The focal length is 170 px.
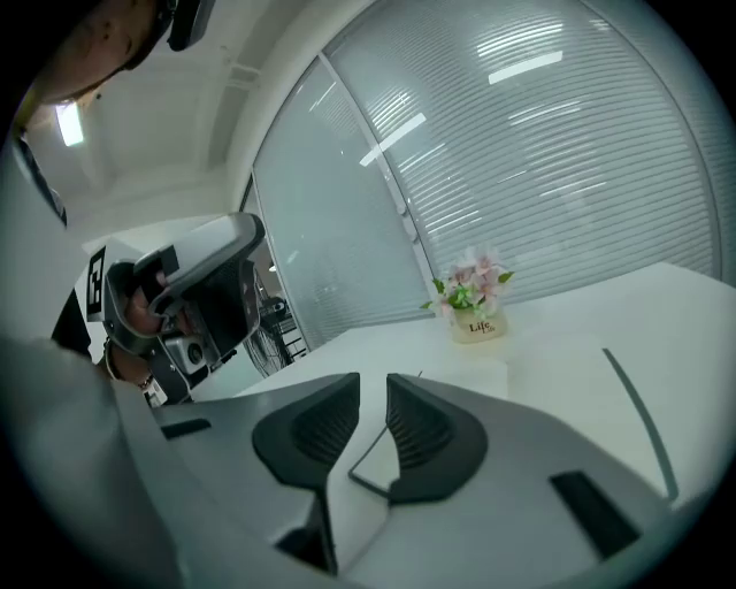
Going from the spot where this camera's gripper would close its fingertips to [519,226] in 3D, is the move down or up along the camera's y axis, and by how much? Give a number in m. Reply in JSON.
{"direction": "up", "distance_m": 0.223}

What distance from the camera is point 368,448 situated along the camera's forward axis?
185 millimetres

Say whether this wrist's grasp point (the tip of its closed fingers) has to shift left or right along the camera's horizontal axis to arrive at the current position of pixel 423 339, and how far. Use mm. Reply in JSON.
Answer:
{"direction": "right", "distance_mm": 150}

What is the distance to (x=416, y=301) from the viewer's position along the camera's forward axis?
621mm

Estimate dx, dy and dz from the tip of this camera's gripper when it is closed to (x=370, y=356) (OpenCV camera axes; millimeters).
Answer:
(4, 144, 382)

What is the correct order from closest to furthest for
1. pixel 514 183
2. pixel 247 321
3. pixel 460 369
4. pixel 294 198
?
pixel 247 321
pixel 460 369
pixel 514 183
pixel 294 198

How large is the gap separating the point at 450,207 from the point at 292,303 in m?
1.146

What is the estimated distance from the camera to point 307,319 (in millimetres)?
1125

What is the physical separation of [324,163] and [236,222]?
32.28 inches

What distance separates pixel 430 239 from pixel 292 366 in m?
0.700

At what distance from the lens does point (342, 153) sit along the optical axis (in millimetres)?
635

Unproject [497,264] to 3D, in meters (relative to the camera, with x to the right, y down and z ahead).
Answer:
(0.218, -0.043, 0.262)

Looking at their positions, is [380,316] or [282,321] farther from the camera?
[282,321]

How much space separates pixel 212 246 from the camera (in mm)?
96

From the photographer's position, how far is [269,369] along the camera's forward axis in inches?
35.11

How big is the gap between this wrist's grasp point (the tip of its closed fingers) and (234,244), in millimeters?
127

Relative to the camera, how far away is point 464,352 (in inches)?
12.52

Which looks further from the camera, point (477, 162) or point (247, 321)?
point (477, 162)

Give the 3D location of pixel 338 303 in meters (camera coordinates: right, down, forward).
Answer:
(-0.173, 0.073, 0.885)

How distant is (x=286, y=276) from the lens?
3.780 ft

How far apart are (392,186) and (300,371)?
722 mm

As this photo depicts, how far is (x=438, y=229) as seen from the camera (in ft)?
1.683

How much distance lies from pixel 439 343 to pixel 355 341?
36.4cm

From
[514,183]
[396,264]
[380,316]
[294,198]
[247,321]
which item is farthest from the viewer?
[294,198]

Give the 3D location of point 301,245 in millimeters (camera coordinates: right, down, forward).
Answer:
(-409, -254, 954)

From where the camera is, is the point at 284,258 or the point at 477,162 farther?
the point at 284,258

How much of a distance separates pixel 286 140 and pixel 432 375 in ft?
4.495
